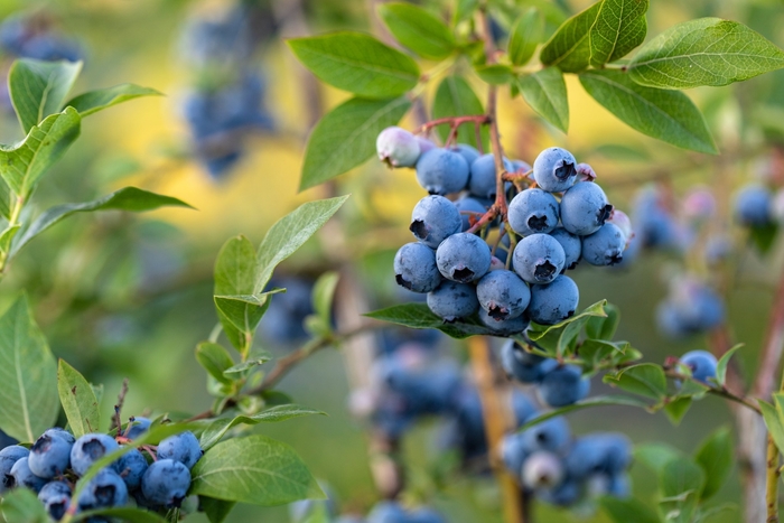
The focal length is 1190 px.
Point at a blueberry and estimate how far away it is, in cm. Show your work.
Pixel: (533, 212)
Opposite edges: (509, 218), (558, 206)
Apparent size = sqrt((558 - 509)**2 + (218 - 206)**2) = 50 px
True size ~ 1.4 cm
Distance from the camera = focal length * true size / apparent size = 1190 * 1.4 / 50 = 33.3 cm
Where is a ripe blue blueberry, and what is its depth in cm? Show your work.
Pixel: (539, 259)
Opposite edges: (512, 261), (566, 257)
Apparent size = sqrt((566 - 512)**2 + (261 - 257)**2) = 54 px
True size ~ 1.5 cm
Distance from the camera = focal length * true size / apparent size = 1190 * 1.5 / 54 = 33.1 cm
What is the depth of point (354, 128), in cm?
39.9
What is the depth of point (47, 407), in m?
0.38
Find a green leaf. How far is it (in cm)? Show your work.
Pixel: (104, 203)
Opposite edges: (15, 243), (189, 205)
Apparent size = sqrt((189 - 15)**2 + (243 - 205)**2) = 178 px
True size ~ 5.8 cm
Distance from the camera = focal length * true size / apparent size = 1190 * 5.8 / 178 = 38.8 cm
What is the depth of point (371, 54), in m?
0.40
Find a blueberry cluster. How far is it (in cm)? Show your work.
Pixel: (515, 246)
Opposite edges: (379, 157), (616, 262)
Apparent size = sqrt((616 - 379)**2 + (262 - 157)**2) = 259 px
True size ~ 7.5 cm
Distance from the camera = focal length * true size / apparent size = 1190 * 7.5 / 259 = 34.5 cm
